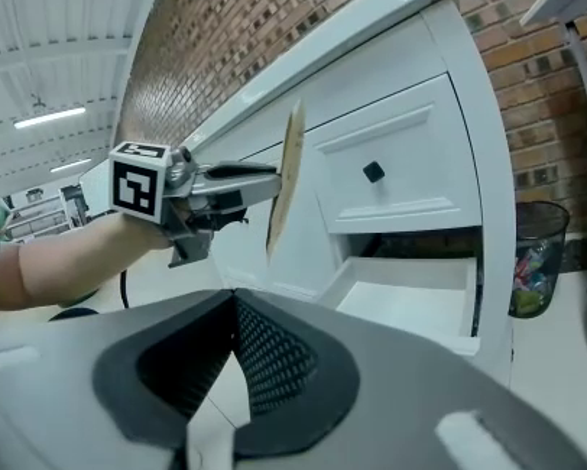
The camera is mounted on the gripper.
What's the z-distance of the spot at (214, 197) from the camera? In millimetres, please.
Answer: 219 mm
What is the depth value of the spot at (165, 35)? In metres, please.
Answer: 1.157 m
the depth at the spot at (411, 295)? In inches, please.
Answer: 17.0 in
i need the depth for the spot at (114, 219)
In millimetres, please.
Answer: 206 mm
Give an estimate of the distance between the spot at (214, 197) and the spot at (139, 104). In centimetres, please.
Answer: 307.0 cm
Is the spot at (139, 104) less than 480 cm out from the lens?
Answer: yes
